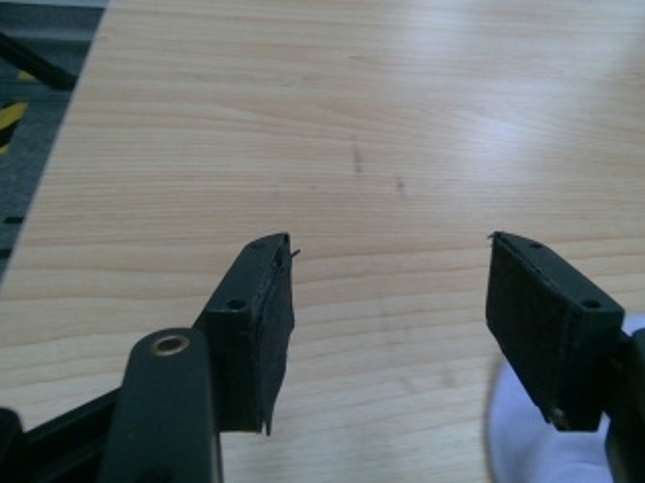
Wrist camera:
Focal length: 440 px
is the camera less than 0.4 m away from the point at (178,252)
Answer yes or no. yes
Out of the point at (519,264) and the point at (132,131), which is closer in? the point at (519,264)
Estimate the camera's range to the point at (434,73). about 0.289 m
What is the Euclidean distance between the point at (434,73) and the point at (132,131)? about 0.191 m
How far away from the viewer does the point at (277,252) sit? about 0.092 m
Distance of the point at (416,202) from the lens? about 0.217 m
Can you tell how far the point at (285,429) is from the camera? about 0.149 m
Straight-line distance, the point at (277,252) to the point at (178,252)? about 0.108 m
